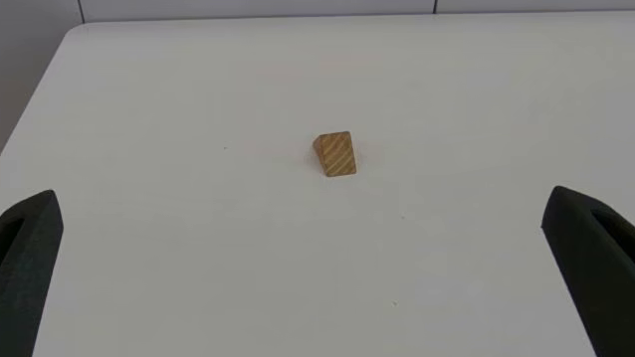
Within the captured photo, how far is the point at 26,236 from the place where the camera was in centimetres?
10.0

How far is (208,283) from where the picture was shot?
0.421 m

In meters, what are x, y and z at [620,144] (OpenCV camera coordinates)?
(0.252, -0.027, 0.562)

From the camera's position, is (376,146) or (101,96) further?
(101,96)

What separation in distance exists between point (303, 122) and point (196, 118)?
0.313 ft

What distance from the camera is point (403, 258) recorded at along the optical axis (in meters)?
0.447

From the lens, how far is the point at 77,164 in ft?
1.708

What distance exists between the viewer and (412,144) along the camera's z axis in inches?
21.81

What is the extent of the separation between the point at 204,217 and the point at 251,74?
21.3 cm

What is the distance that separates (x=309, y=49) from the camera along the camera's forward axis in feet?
2.243

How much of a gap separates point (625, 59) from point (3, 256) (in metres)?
0.694

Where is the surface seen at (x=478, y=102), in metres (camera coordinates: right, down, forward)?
(0.145, -0.067, 0.608)

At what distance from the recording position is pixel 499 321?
0.407m

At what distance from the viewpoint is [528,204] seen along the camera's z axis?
49.7 centimetres

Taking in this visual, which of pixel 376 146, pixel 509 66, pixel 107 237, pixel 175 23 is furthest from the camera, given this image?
pixel 175 23

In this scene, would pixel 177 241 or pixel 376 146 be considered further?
pixel 376 146

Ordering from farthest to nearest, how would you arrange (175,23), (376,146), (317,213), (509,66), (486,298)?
(175,23), (509,66), (376,146), (317,213), (486,298)

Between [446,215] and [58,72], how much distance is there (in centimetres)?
41.2

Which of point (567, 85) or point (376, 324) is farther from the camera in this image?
point (567, 85)

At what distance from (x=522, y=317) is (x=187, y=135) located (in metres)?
0.309

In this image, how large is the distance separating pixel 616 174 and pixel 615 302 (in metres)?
0.467

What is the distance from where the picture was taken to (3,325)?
0.086m

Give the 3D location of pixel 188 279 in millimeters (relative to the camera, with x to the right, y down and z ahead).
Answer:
(-87, 69, 424)
